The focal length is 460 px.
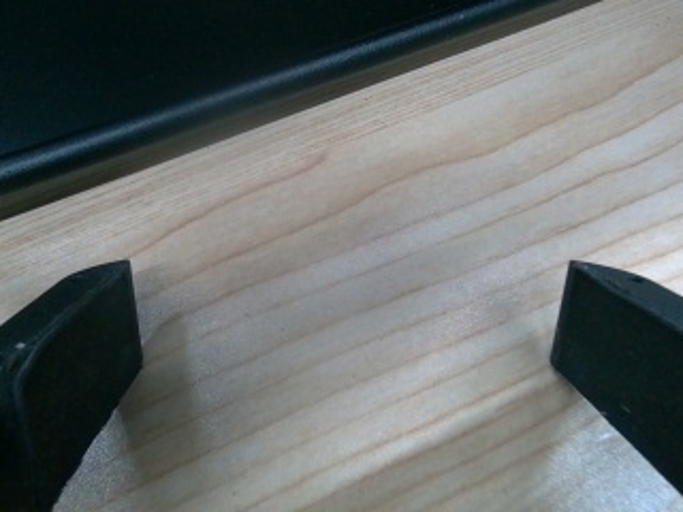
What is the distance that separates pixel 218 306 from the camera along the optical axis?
0.118 metres

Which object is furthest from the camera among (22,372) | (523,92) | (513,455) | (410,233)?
(523,92)

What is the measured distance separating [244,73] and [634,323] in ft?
0.361

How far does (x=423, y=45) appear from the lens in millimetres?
147

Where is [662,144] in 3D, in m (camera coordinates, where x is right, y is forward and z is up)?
(0.102, 0.157, 0.036)

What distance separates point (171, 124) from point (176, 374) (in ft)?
0.218

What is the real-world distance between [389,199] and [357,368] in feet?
0.167

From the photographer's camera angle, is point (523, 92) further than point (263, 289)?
Yes

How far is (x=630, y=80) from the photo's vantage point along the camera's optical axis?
0.169m

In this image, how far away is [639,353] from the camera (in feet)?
0.249

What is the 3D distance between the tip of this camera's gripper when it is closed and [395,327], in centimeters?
2.0

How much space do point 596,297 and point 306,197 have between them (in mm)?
79

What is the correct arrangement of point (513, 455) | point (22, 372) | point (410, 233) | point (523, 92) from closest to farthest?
point (22, 372)
point (513, 455)
point (410, 233)
point (523, 92)

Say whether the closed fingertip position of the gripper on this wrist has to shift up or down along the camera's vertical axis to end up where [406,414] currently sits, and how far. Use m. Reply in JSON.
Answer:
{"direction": "down", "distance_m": 0.031}

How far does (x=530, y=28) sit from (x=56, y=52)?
0.535 ft

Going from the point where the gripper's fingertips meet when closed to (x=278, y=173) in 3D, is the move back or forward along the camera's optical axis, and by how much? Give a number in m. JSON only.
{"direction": "forward", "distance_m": 0.025}

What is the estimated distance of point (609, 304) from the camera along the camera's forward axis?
82 mm

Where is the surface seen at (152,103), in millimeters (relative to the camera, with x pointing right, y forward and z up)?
(-52, 123, 42)

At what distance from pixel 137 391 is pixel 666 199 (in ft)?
0.521

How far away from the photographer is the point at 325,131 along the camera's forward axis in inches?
5.80

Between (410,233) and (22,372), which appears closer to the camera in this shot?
(22,372)

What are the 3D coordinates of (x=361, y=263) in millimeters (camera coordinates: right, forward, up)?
(5, 128, -2)

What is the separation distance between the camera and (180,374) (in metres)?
0.109

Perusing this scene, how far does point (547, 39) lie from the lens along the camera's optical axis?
17.5 cm

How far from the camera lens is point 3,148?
0.114 m

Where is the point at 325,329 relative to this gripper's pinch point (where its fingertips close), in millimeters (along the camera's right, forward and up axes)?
(-4, 5, -12)

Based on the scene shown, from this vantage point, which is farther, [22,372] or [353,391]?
[353,391]
